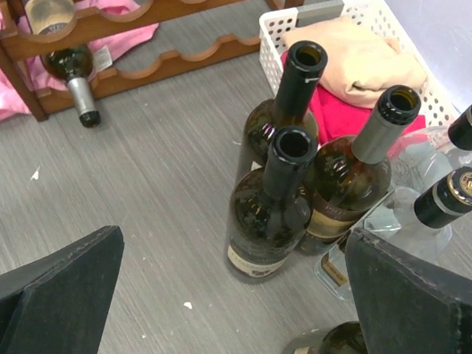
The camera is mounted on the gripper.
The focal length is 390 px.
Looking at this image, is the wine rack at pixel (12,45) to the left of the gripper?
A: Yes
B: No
A
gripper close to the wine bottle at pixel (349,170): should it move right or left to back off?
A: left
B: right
A
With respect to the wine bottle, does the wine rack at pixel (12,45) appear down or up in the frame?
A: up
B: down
A
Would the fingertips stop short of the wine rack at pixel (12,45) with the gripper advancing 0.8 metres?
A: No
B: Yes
A
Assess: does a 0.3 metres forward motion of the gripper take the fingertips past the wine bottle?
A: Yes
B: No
A
